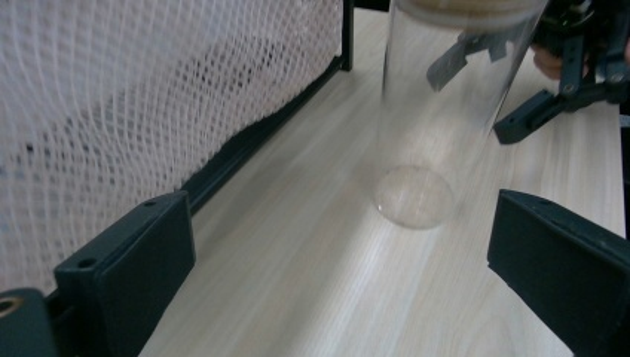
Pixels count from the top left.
(1) How far does the spot at pixel x=164, y=162 lie from the point of view of this shot in millimetres?
Solution: 188 millimetres.
(2) Need depth of the jar at x=439, y=127 from the camera. Use millimetres.
Solution: 165 millimetres.
(3) At what distance from the camera does the bag at x=147, y=95 appear in millimetres?
Solution: 170 millimetres.
